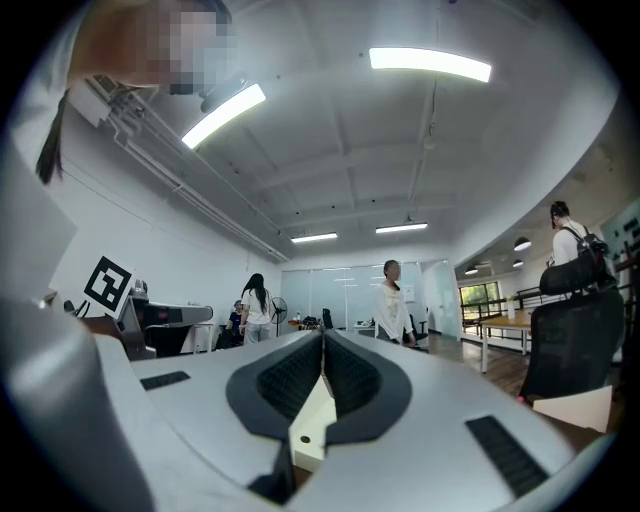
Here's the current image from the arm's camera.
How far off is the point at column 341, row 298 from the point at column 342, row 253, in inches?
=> 54.3in.
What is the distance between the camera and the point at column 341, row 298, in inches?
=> 165.5in.
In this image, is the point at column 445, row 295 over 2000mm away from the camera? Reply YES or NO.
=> YES.
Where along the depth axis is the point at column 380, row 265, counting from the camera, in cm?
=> 419.9cm.
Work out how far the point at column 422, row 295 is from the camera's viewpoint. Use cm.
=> 355.8cm.
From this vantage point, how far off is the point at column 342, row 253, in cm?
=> 468.1cm.
